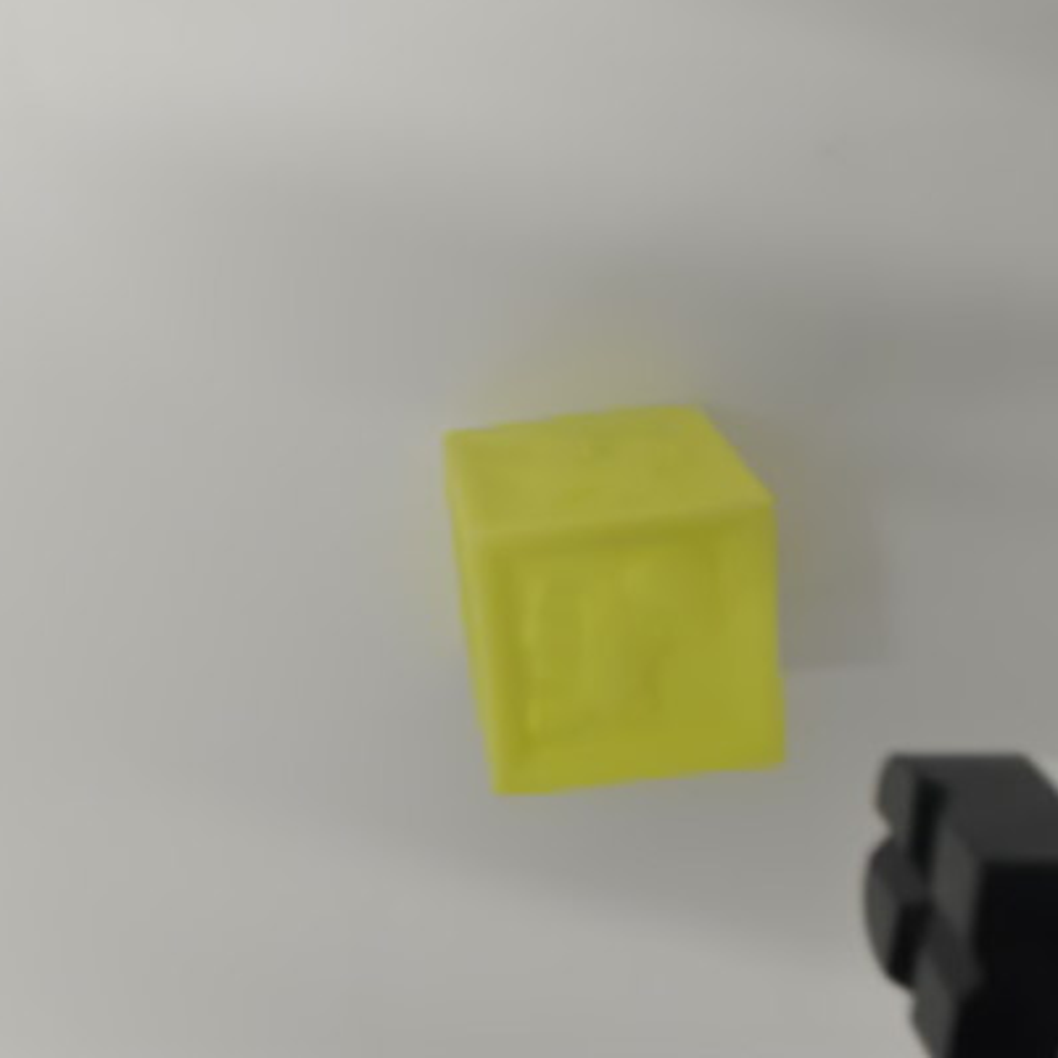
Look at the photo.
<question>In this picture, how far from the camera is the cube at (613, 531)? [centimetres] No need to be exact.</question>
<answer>About 24 cm</answer>
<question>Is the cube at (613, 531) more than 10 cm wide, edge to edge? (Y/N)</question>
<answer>N</answer>
